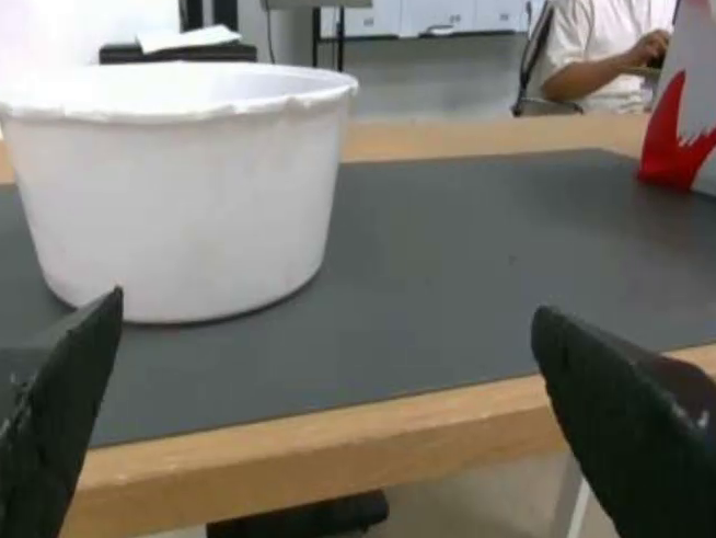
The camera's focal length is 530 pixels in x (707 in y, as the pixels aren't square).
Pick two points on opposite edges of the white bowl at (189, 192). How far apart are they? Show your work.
True size ≈ 18.5 cm
Opposite edges: (20, 192), (333, 192)
Size in the image = 333 − 20 = 313 px
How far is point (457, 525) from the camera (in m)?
1.307
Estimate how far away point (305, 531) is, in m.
1.262
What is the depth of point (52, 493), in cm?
9.6
